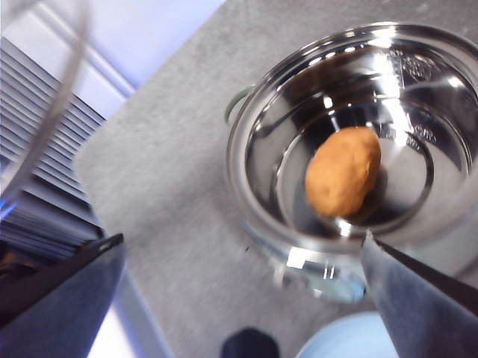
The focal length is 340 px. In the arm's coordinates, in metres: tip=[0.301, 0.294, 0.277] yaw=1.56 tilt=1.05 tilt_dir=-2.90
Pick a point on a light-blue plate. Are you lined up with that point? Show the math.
Light-blue plate: pixel (355, 335)
Where the gripper would land if lowered straight down: (346, 347)
Error right in the picture ≈ 0.011 m
Error up in the picture ≈ 0.009 m
Picture right, in the arm's axes = (cos(yaw), sin(yaw)) = (cos(1.56), sin(1.56)) = (0.011, 1.000)
Picture up, in the arm's axes = (-sin(yaw), cos(yaw)) = (-1.000, 0.011)
Move = error right × picture right + error up × picture up = 0.011 × (0.011, 1.000) + 0.009 × (-1.000, 0.011) = (-0.009, 0.011) m
New position = tip + move = (0.301, 0.294) + (-0.009, 0.011) = (0.292, 0.305) m
Length of the move = √((-0.009)² + 0.011²) = 0.014 m
Lined up (within 0.02 m)? 0.014 < 0.02, so yes
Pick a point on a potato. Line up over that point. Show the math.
Potato: pixel (342, 171)
Where the gripper would land if lowered straight down: (346, 347)
Error right in the picture ≈ 0.035 m
Error up in the picture ≈ 0.130 m
Picture right, in the arm's axes = (cos(yaw), sin(yaw)) = (cos(1.56), sin(1.56)) = (0.011, 1.000)
Picture up, in the arm's axes = (-sin(yaw), cos(yaw)) = (-1.000, 0.011)
Move = error right × picture right + error up × picture up = 0.035 × (0.011, 1.000) + 0.130 × (-1.000, 0.011) = (-0.130, 0.036) m
New position = tip + move = (0.301, 0.294) + (-0.130, 0.036) = (0.171, 0.330) m
Length of the move = √((-0.130)² + 0.036²) = 0.135 m
Lined up to begin with (within 0.02 m)? 0.135 ≥ 0.02, so no
